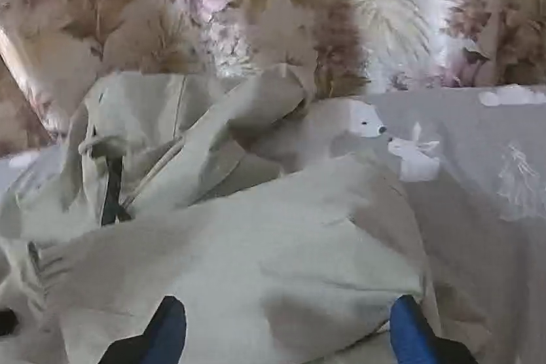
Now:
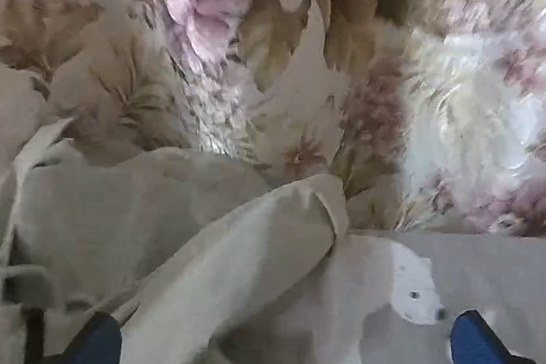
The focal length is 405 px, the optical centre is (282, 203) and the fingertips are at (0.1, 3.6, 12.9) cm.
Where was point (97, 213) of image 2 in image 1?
[153, 100]
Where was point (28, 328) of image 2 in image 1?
[109, 174]
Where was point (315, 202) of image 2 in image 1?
[290, 73]
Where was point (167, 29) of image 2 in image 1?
out of view
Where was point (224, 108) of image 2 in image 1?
[229, 41]
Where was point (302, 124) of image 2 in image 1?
[285, 46]
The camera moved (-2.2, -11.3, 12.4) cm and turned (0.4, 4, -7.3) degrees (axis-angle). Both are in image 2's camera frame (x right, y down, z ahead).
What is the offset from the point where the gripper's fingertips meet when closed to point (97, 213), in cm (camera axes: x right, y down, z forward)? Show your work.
In image 1: (153, 100)
Lens distortion: too large to triangulate
Estimated depth ≈ 21.4 cm
Right of the camera ≈ -10.6 cm
Down from the camera ≈ 0.5 cm
From the fingertips = (right, down, depth) - fingertips = (-10.6, 0.5, 21.4) - (0.1, 3.6, 12.9) = (-10.7, -3.1, 8.5) cm
Between the fingers? no
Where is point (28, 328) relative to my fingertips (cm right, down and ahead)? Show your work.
In image 1: (109, 174)
Lens distortion: too large to triangulate
Estimated depth ≈ 18.5 cm
Right of the camera ≈ -14.1 cm
Down from the camera ≈ 7.0 cm
From the fingertips = (right, down, depth) - fingertips = (-14.1, 7.0, 18.5) - (0.1, 3.6, 12.9) = (-14.2, 3.4, 5.6) cm
Between the fingers? no
